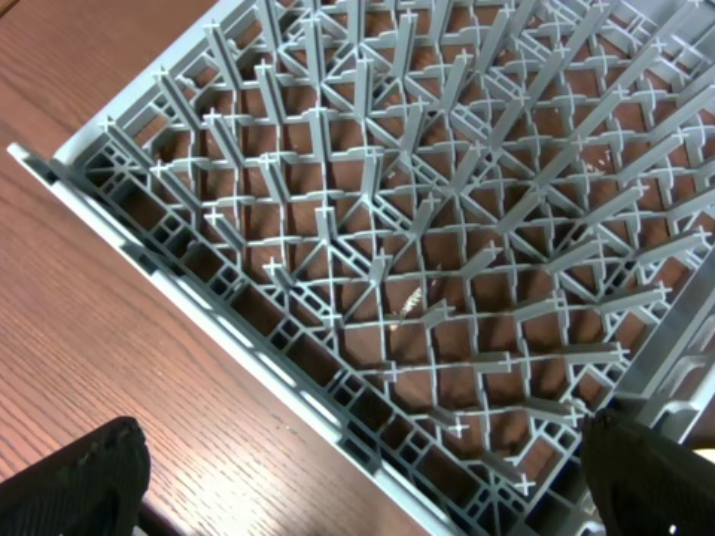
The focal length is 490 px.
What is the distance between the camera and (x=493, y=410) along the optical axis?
1.235 ft

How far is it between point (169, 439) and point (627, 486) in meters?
0.38

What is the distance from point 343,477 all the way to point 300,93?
33.1cm

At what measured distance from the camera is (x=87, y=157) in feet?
1.35

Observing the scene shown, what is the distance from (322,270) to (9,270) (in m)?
0.27

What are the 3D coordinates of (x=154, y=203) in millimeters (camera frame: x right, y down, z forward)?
(-175, -56, 415)

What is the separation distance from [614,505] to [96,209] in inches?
13.35

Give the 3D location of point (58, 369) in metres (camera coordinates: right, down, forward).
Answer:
(-0.246, 0.084, 0.396)

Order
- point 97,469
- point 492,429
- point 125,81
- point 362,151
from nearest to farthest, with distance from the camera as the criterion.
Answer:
point 97,469, point 492,429, point 362,151, point 125,81

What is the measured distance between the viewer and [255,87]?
1.425 ft

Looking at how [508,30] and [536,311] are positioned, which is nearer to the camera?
[536,311]

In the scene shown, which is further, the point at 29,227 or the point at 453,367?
the point at 29,227

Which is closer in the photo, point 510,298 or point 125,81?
point 510,298

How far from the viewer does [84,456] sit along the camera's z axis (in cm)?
7.6

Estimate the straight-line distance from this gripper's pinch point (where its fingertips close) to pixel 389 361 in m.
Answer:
0.30

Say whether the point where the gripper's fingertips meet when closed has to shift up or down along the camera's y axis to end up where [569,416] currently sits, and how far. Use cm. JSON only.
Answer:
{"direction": "down", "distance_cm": 7.4}

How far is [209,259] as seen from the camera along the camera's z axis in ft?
1.32

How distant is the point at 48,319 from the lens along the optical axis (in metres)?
0.40

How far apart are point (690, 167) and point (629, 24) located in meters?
0.15

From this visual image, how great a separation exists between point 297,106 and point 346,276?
16.3cm

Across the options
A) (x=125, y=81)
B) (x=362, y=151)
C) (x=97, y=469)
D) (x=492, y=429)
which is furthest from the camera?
(x=125, y=81)

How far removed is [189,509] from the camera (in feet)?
1.23

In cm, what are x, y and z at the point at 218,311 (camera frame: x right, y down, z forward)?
(-9.8, 3.1, 33.9)

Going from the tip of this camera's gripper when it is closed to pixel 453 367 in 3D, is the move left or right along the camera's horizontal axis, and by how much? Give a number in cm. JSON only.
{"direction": "right", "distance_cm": 7.7}

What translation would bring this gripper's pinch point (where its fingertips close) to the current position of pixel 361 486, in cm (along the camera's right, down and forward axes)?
(0.4, 13.8, 28.4)

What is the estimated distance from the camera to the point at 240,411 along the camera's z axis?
1.283ft

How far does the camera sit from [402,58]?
0.42 metres
